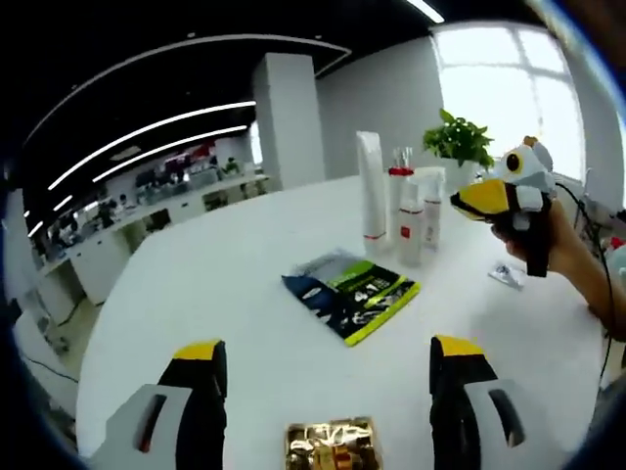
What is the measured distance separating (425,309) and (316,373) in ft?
0.440

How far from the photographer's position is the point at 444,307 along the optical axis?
19.8 cm

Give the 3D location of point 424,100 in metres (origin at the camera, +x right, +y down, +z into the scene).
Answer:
(1.214, -1.775, 1.821)

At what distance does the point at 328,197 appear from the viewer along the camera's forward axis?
737mm

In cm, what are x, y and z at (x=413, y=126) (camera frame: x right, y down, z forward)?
(112.8, -151.5, 211.5)

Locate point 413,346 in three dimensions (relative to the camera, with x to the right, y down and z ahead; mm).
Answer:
(83, 92, 164)

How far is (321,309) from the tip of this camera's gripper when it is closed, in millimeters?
101

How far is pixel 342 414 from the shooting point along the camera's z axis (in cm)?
11.6

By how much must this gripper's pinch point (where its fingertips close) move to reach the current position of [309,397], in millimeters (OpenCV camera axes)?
(-9, 68, 9)

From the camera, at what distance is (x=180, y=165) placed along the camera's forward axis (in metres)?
3.552

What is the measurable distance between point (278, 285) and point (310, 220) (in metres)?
0.268

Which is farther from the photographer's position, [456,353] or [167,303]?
[167,303]

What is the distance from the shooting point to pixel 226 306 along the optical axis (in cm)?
24.4

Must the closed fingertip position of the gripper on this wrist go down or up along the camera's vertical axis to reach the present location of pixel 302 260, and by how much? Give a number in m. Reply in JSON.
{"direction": "up", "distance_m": 0.028}

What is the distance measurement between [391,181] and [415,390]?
29.5 cm

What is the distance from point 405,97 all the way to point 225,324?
292.2cm

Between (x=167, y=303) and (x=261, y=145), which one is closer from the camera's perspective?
(x=167, y=303)

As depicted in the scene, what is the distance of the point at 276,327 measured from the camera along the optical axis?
8.18 inches

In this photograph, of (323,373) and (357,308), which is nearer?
(323,373)

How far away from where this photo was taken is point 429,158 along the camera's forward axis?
83.59 inches

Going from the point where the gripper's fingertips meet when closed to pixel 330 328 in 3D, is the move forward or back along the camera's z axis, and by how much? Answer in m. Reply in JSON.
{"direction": "forward", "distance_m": 0.076}

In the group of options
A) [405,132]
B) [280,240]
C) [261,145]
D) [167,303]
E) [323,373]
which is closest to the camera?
[323,373]

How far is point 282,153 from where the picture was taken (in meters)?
2.421

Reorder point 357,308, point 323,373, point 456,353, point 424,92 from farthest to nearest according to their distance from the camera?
point 424,92 > point 357,308 > point 323,373 > point 456,353

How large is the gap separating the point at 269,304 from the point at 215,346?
16.0cm

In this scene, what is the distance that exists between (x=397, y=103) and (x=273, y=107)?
63.63 inches

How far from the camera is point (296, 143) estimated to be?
247.9 cm
